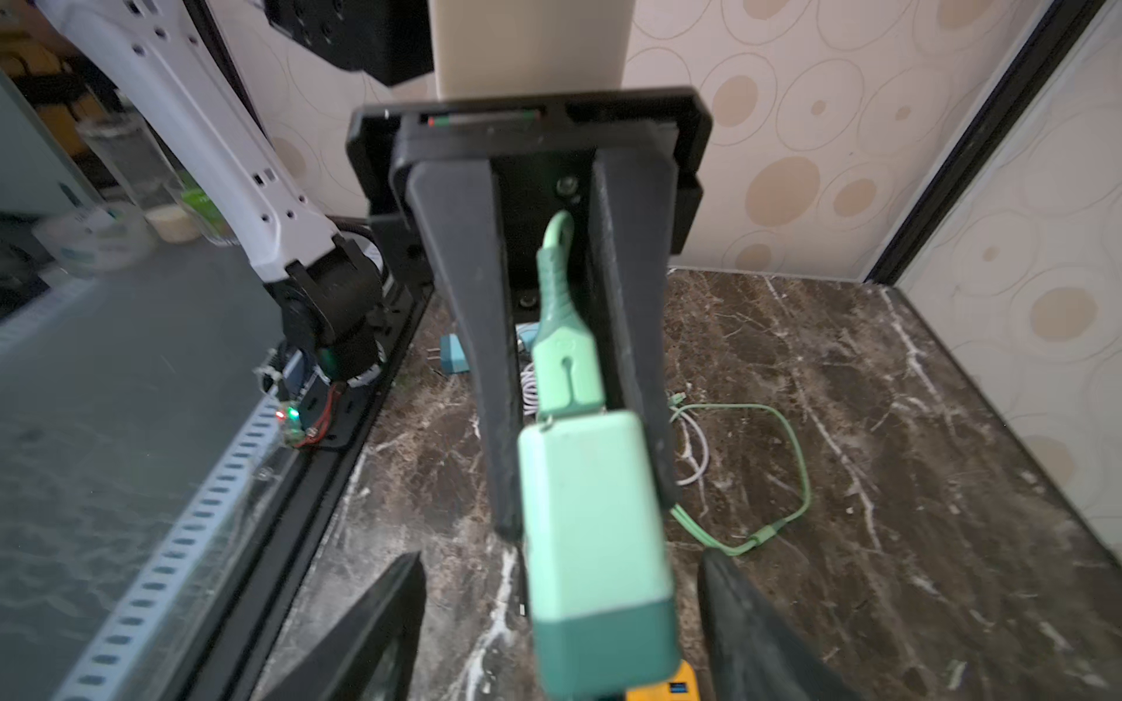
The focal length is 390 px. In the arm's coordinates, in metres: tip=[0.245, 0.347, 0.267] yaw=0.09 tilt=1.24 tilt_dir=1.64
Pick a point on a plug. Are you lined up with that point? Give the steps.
Plug: at (595, 533)
Where the gripper would land if lowered vertically: (556, 570)
Offset right in the image ≈ 0.005 m
Offset up in the image ≈ -0.002 m
Image right, in the arm's axes = (cos(yaw), sin(yaw)) = (cos(0.09), sin(0.09)) = (0.996, 0.090)
Image up, in the arm's axes = (-sin(yaw), cos(yaw)) = (-0.090, 0.996)
Move = offset right × image right + offset up × image up = 0.005 × (0.996, 0.090) + (-0.002) × (-0.090, 0.996) = (0.005, -0.002) m
New position = tip + move = (0.245, 0.347) + (0.005, -0.002) = (0.250, 0.345) m
Length of the move = √(0.005² + (-0.002)²) = 0.005 m
Lined up (within 0.02 m)? 0.005 < 0.02, so yes
